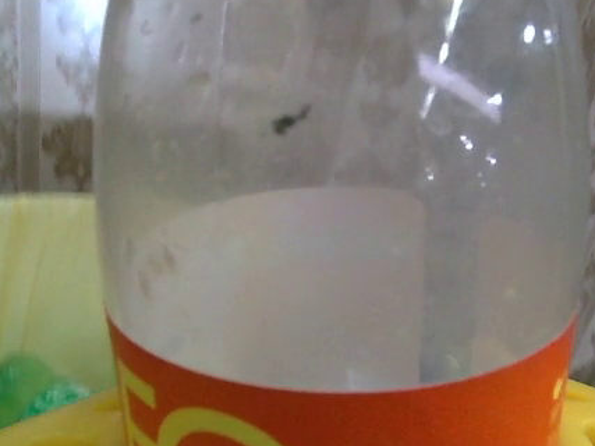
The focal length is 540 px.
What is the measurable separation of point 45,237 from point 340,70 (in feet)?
1.334

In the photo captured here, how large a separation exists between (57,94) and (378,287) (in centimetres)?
50.5

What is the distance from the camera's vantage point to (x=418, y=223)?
57mm

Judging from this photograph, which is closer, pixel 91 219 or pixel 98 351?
pixel 91 219

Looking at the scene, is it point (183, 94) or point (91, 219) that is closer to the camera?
point (183, 94)

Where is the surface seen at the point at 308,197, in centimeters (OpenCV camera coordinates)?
(0.1, -0.3, 5.7)

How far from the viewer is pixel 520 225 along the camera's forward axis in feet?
0.195

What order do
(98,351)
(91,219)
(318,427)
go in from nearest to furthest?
1. (318,427)
2. (91,219)
3. (98,351)

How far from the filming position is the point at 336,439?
0.053m

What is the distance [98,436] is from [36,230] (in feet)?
1.203

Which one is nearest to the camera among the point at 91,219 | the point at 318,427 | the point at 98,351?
the point at 318,427

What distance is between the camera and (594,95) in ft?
1.915

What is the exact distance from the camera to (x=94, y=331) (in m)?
0.457

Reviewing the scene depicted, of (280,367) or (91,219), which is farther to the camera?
(91,219)

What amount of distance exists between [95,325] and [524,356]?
446 millimetres

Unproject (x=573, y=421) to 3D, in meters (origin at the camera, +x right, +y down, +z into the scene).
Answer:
(0.041, 0.030, 0.079)

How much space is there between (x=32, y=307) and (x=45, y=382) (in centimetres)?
5.8

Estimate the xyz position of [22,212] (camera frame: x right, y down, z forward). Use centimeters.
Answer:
(-19.7, -0.8, 39.9)

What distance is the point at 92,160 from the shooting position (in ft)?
1.730

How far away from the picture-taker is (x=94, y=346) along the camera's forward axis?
461mm

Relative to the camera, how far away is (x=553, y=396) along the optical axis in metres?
0.063

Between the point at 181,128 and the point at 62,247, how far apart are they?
15.77 inches

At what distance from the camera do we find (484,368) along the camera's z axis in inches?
2.21
